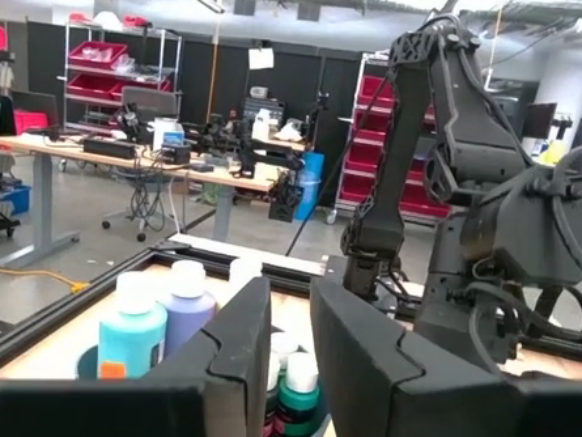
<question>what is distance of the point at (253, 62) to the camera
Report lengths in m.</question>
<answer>4.422 m or so.</answer>
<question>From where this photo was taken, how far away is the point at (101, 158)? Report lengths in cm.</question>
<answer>Looks like 205.5 cm.</answer>
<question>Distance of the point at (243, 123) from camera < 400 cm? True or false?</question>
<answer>True.</answer>
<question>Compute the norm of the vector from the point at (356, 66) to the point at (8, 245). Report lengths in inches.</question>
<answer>approx 134.8 in</answer>
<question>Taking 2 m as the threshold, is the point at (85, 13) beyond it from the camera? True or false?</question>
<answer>True.</answer>
